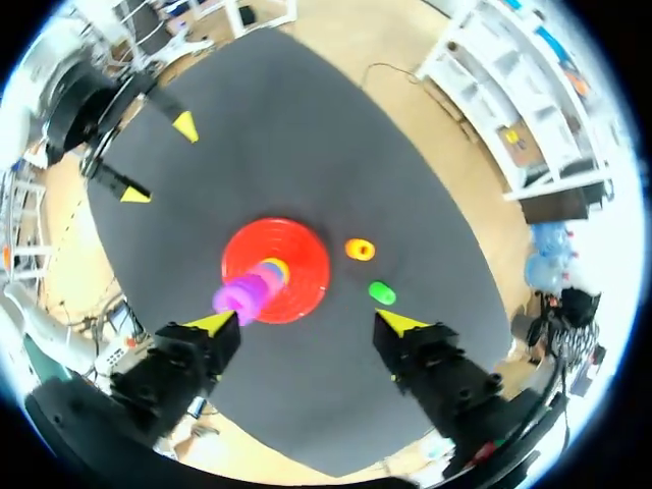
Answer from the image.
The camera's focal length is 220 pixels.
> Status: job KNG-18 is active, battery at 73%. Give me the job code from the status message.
The job code is KNG-18.
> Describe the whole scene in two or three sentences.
A dark grey table fills the middle of a fisheye view, with a red plate, a stack of purple and pink pieces, and small orange and green pieces on it. Black gripper fingers with yellow tips reach in from the bottom, and another robot gripper is at the upper left. Around the table are a light-coloured floor, white shelving, cables and assorted lab equipment.
> What depth does the camera see the purple cylinder at [237, 296] at? Tell me briefly.
Roughly 163 millimetres from the viewpoint.
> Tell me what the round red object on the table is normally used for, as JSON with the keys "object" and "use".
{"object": "plate", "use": "holding or serving food"}
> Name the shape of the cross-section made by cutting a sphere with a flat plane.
A circle
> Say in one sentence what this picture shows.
A wide-angle view looks down past yellow-tipped gripper fingers at a dark table holding a red plate and a few small colourful objects.
> Measure how far the orange cylinder at [359, 250] and the purple cylinder at [237, 296] are from each other. Tell me briefly.
Approximately 187 millimetres.
> What's the z-distance of the point at [347, 65] from the camera? Tell me briefly.
Its depth is about 1092 millimetres.
